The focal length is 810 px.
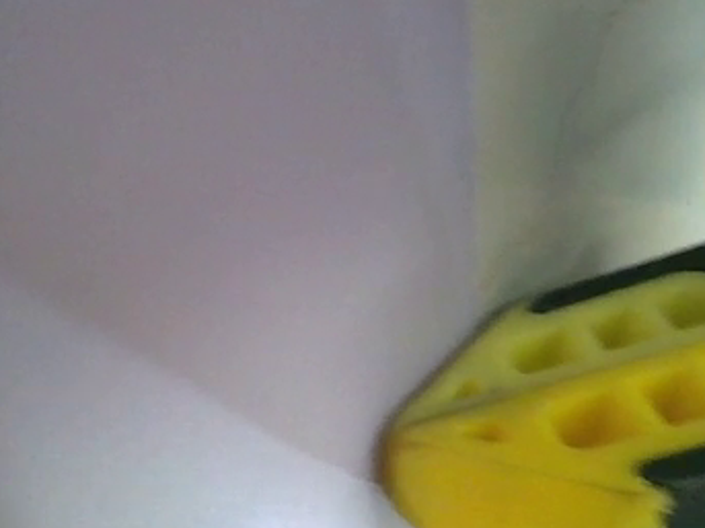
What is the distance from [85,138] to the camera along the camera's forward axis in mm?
76

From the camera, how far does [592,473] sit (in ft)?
0.351

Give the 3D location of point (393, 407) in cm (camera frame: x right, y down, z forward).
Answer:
(0.6, 2.3, 13.0)

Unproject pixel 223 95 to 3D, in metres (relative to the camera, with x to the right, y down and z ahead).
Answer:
(-0.014, -0.018, 0.089)

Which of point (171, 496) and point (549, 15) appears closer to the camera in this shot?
point (171, 496)

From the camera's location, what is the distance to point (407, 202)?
12.2 centimetres

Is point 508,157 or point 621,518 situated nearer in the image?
point 621,518

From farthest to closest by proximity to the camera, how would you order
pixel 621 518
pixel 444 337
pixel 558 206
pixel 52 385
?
1. pixel 558 206
2. pixel 444 337
3. pixel 621 518
4. pixel 52 385

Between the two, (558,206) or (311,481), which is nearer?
(311,481)

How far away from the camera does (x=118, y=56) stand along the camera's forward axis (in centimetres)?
7.7

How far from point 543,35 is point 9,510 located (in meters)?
0.115

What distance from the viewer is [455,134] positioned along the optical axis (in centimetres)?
12.9

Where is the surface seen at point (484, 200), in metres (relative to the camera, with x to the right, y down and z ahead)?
(0.022, -0.011, 0.140)

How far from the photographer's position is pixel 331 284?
11.1 cm

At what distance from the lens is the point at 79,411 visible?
0.264 feet

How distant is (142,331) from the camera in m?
0.086

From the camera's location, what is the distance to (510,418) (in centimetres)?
11.9

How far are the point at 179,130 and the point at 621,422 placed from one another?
0.075 m

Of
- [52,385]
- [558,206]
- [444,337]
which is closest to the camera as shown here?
[52,385]

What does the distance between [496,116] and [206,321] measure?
68mm

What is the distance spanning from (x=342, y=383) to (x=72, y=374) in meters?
0.047

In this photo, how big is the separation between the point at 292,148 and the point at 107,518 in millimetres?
49

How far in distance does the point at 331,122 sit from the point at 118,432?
47 mm
